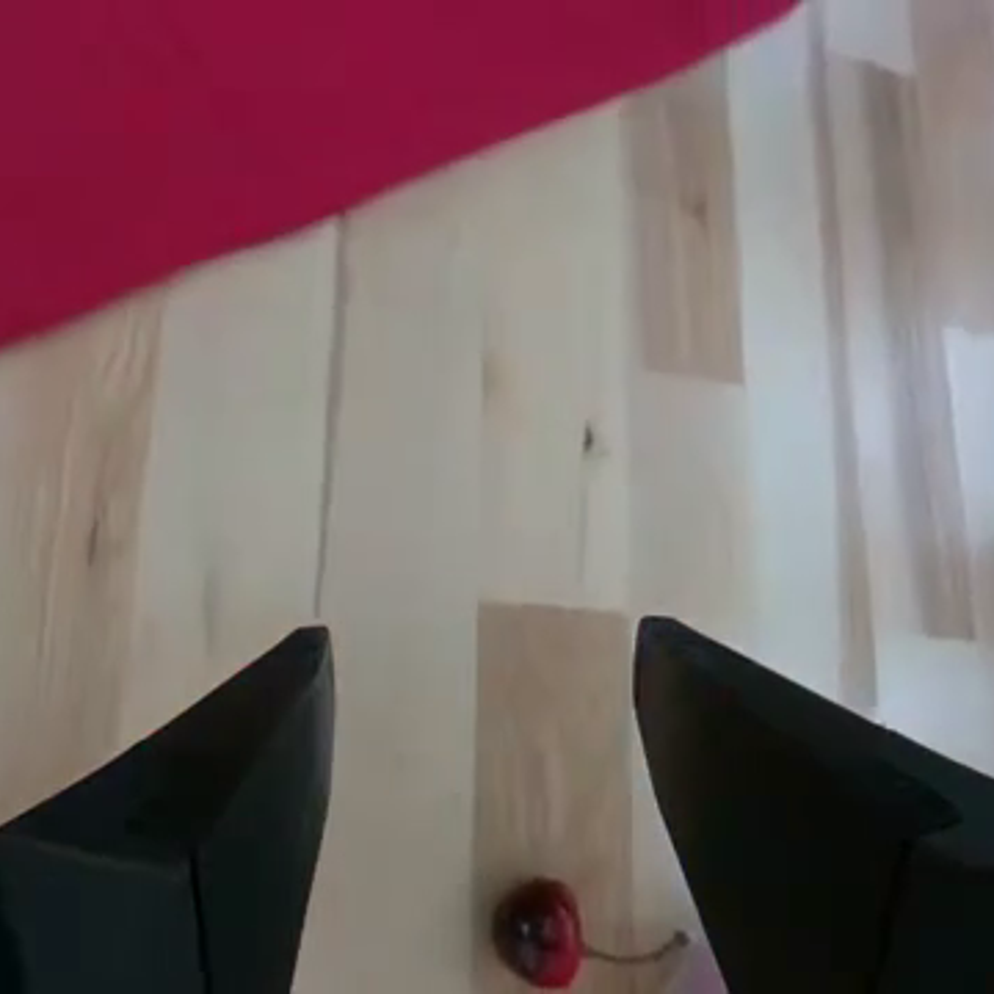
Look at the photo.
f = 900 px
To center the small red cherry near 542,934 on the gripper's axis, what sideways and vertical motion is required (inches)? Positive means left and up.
(-1.0, -4.5)
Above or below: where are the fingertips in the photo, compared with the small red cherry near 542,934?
above
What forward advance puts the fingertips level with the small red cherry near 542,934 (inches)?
2.7
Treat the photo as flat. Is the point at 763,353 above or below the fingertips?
above
